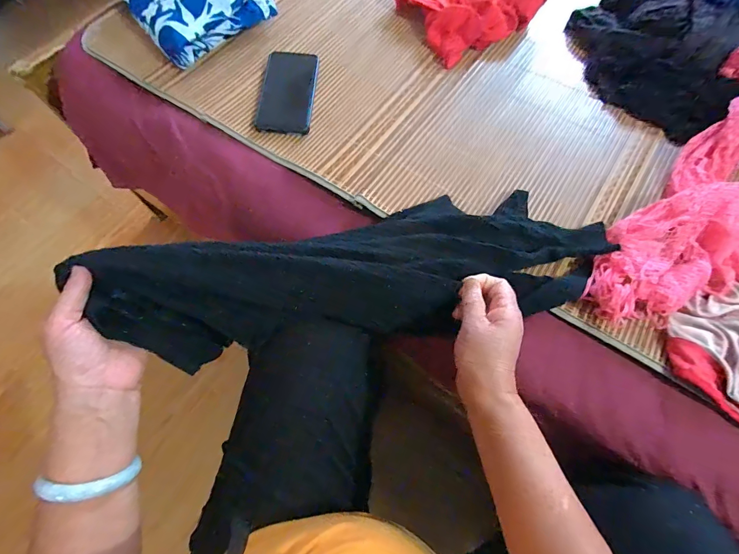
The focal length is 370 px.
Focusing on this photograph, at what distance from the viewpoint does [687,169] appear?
495mm

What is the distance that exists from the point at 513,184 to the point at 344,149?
0.24m

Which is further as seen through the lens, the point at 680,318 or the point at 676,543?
the point at 680,318

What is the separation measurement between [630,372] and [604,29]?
551 mm

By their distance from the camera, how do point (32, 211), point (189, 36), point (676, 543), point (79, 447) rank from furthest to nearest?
point (32, 211), point (189, 36), point (676, 543), point (79, 447)

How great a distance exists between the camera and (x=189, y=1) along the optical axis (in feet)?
1.76

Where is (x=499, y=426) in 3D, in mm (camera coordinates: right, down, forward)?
(109, 126, 310)

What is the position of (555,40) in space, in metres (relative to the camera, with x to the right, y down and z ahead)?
(0.315, -0.402, 0.625)

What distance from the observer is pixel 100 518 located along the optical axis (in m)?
0.31

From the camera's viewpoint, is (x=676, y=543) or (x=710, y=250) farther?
(x=710, y=250)

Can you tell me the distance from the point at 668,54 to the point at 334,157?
50.4 centimetres

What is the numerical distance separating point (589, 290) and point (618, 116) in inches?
12.41

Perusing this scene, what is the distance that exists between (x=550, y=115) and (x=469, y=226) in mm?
275

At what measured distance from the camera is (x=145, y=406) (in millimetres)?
772

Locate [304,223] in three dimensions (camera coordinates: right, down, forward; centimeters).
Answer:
(-8.7, -7.2, 49.0)

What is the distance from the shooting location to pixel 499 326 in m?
0.34

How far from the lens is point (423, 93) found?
0.56 metres

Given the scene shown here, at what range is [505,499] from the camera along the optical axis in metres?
0.30

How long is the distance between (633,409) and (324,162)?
0.47 m

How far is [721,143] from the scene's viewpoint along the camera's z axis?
0.48 metres

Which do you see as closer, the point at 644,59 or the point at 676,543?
the point at 676,543

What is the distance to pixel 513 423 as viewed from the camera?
0.30 metres

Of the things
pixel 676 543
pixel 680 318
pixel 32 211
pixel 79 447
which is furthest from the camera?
pixel 32 211
